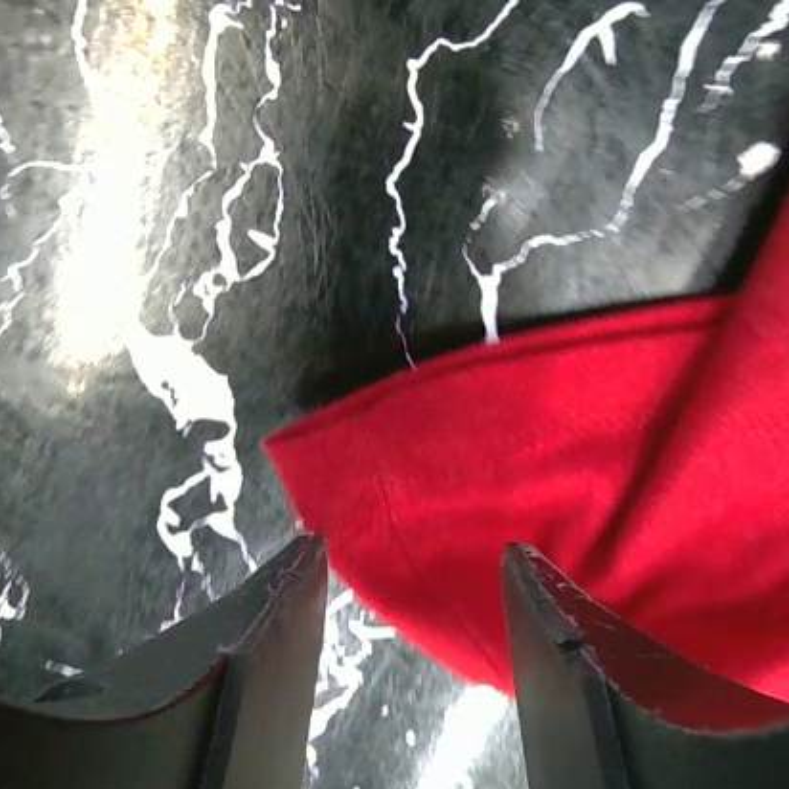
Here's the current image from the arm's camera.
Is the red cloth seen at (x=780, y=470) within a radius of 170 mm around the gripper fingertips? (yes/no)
Yes.
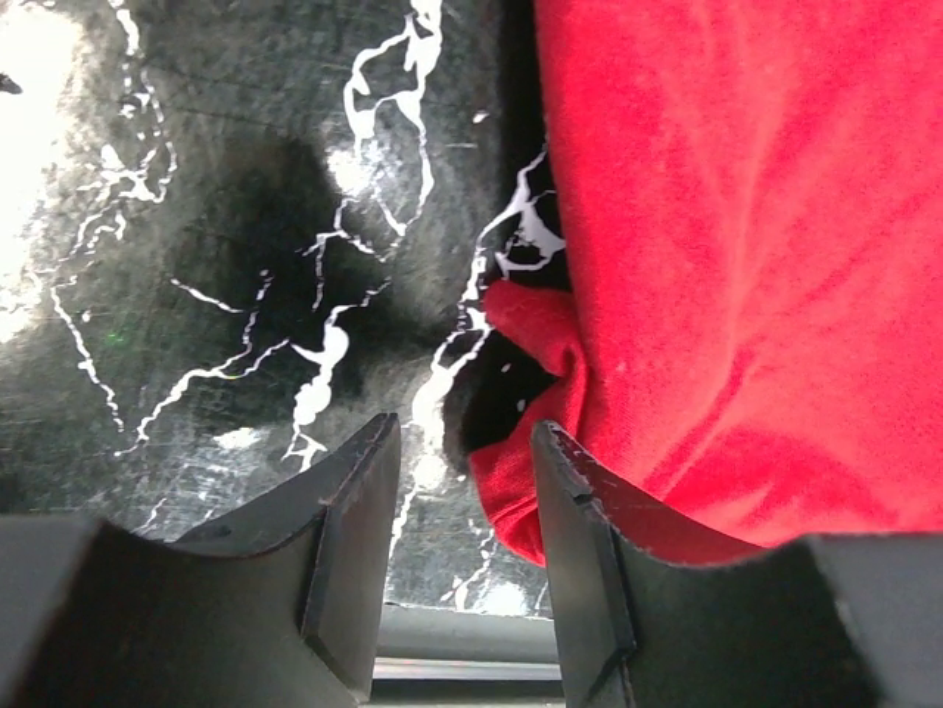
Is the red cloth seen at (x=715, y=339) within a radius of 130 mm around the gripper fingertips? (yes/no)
Yes.
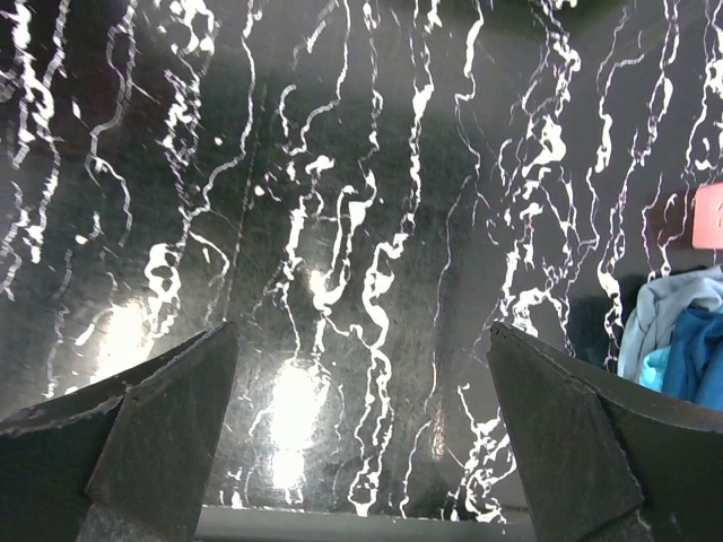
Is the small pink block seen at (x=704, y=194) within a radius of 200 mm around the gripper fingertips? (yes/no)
No.
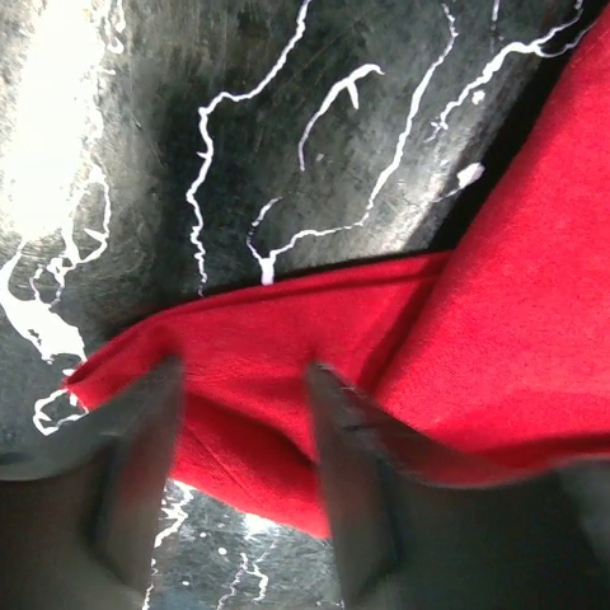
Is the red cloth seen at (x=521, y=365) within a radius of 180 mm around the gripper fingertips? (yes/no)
Yes.
